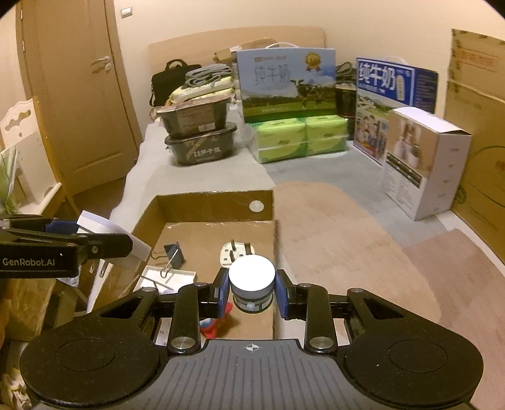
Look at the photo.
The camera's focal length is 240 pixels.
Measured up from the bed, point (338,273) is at 0 mm.
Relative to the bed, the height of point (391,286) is 0 mm.
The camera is 274 mm above the bed.
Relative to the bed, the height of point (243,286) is 167 mm.
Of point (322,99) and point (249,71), point (322,99) is lower.
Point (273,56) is 272 mm above the bed.
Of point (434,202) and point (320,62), point (434,202) is lower.
